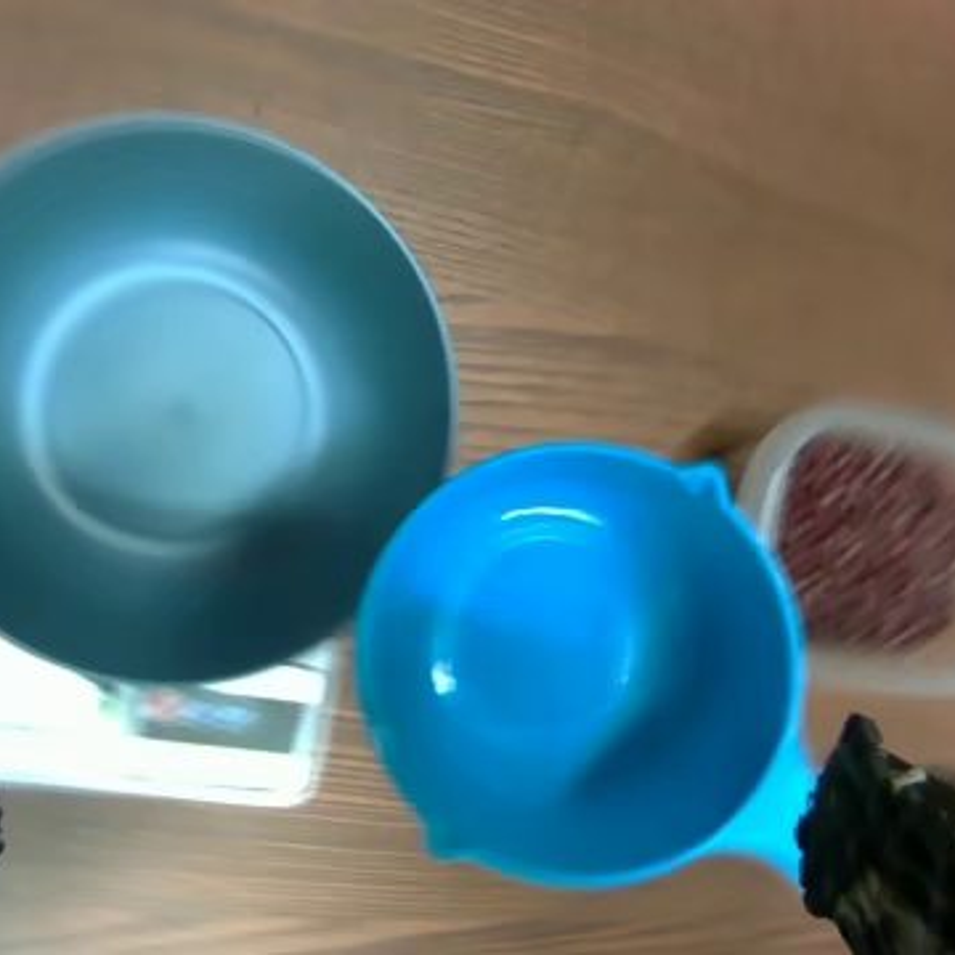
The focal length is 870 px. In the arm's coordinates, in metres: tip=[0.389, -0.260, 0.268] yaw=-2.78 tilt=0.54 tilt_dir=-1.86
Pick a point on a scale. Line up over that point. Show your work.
Scale: at (200, 741)
Spot straight below the gripper: (200, 551)
Error right in the picture ≈ 0.001 m
Error up in the picture ≈ -0.079 m
Picture right, in the arm's axes = (cos(yaw), sin(yaw)) = (cos(-2.78), sin(-2.78)) = (-0.935, -0.354)
Picture up, in the arm's axes = (-sin(yaw), cos(yaw)) = (0.354, -0.935)
Move = error right × picture right + error up × picture up = 0.001 × (-0.935, -0.354) + (-0.079) × (0.354, -0.935) = (-0.029, 0.074) m
Target = tip + move = (0.389, -0.260) + (-0.029, 0.074) = (0.360, -0.186) m
Distance to move = √((-0.029)² + 0.074²) = 0.079 m
Lined up already (within 0.02 m)? 0.079 ≥ 0.02, so no
